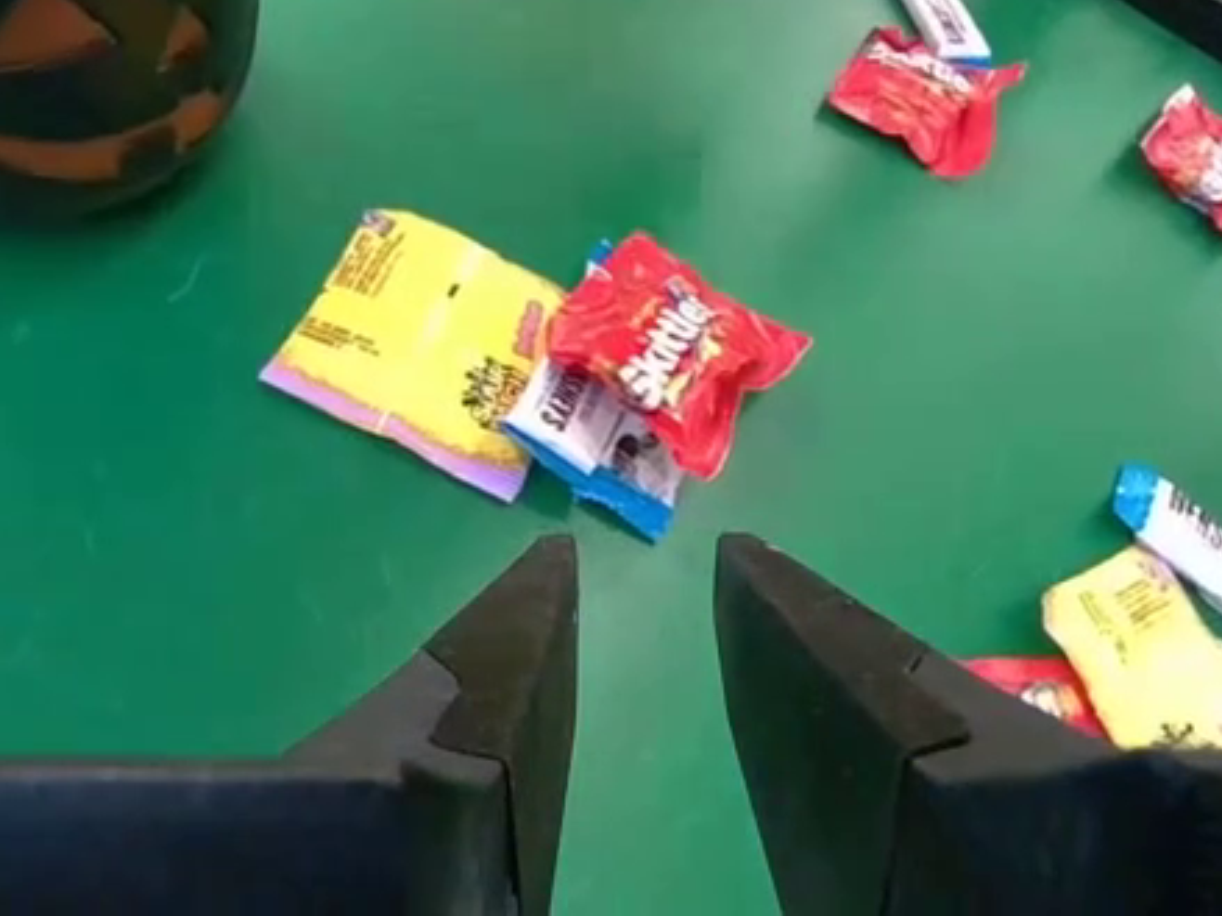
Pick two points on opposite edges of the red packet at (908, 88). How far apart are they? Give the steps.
Real span ≈ 6.9 cm
Endpoints: (849, 63), (992, 125)
Apparent span = √((992 − 849)² + (125 − 63)²) = 156 px
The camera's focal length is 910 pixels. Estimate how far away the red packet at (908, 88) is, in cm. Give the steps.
Depth = focal length × real span ÷ apparent span = 910 × 6.9 ÷ 156 = 40.2 cm
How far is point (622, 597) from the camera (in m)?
0.268
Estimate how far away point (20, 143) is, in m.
0.220
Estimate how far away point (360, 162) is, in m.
0.314
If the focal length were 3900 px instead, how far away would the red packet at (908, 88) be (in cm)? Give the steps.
Depth = focal length × real span ÷ apparent span = 3900 × 6.9 ÷ 156 = 172.5 cm
